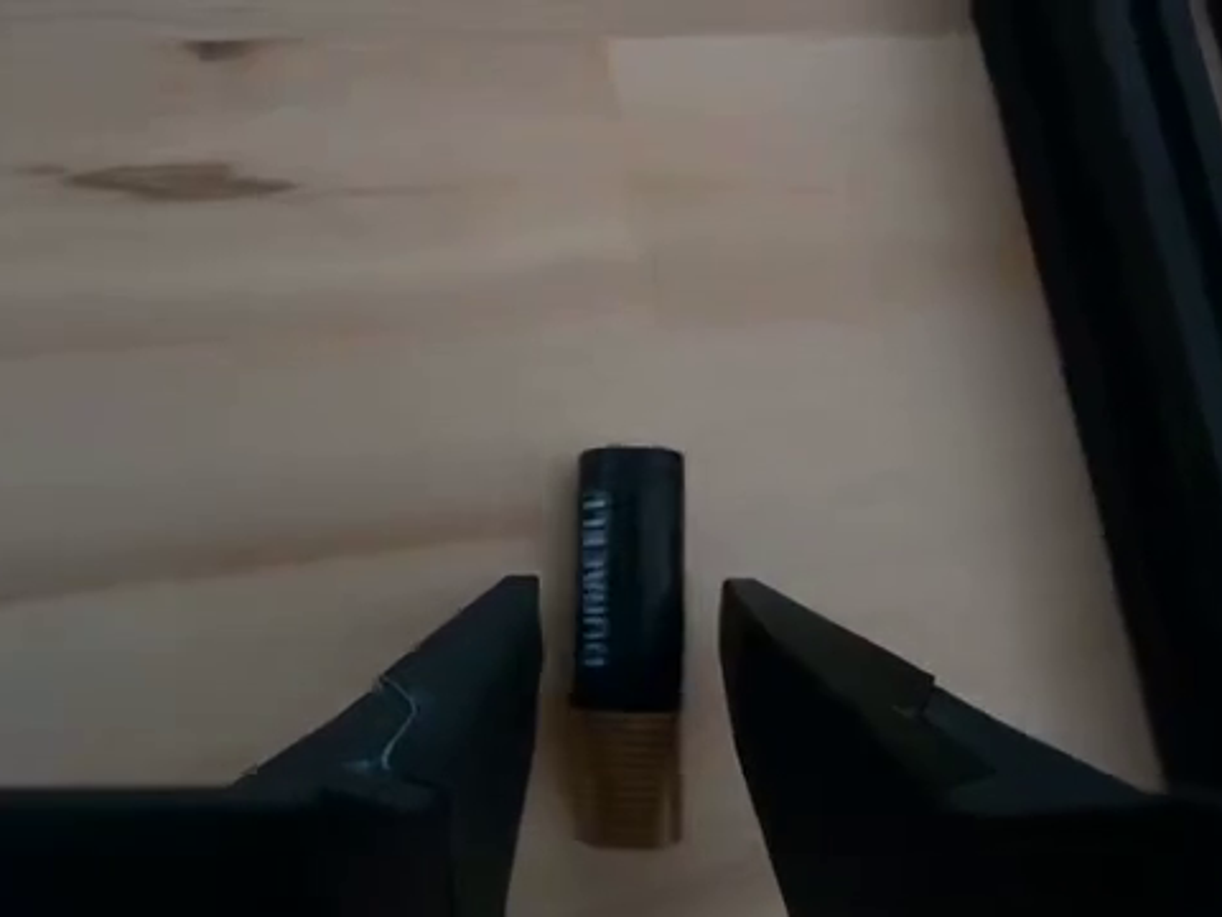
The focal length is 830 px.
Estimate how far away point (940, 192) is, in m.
0.126
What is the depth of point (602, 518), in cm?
10.1
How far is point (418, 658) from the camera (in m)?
0.078
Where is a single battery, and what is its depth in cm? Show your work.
Position in the image: (625, 635)
Edge pixels: (623, 849), (630, 447)
Span in the image = sqrt((630 - 623)^2 + (849 - 447)^2) = 402 px
True span ≈ 4.9 cm
Depth = focal length * true span / span in the image = 830 * 4.9 / 402 = 10.1 cm
